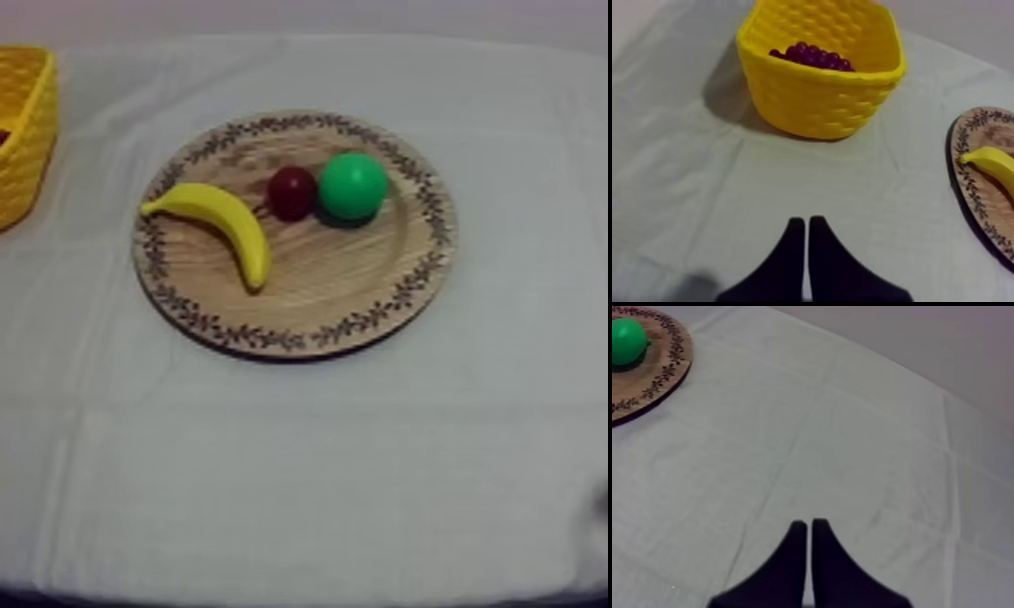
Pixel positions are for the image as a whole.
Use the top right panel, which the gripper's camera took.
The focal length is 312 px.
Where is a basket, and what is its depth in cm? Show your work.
Position in the image: (819, 100)
Opposite edges: (743, 70), (906, 70)
Apparent size = 906 - 743 = 163 px
True size ≈ 17.4 cm
Distance = focal length × true size / apparent size = 312 × 17.4 / 163 = 33.3 cm
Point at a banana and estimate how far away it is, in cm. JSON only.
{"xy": [1009, 184], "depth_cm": 35.1}
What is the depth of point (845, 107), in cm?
32.3
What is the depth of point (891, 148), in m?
0.389
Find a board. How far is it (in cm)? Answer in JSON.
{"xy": [993, 195], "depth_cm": 35.4}
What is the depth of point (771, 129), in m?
0.383
